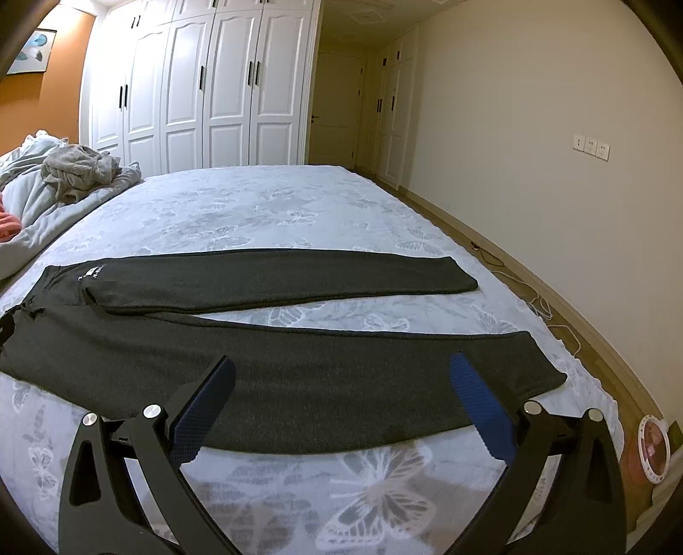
depth from camera for the spot at pixel (391, 310)
Report lengths in metres. Answer: 0.345 metres
The spot at pixel (360, 180) is how far from the camera (metres)? Answer: 1.145 metres
What is the depth value of the spot at pixel (379, 61) (metres)? Answer: 3.060 metres
Looking at this photo, what's the depth of the spot at pixel (445, 213) (metres)? Answer: 2.267 metres
Now determine: the spot at pixel (183, 332) or the spot at pixel (280, 304), which is farther from the camera? Answer: the spot at pixel (280, 304)
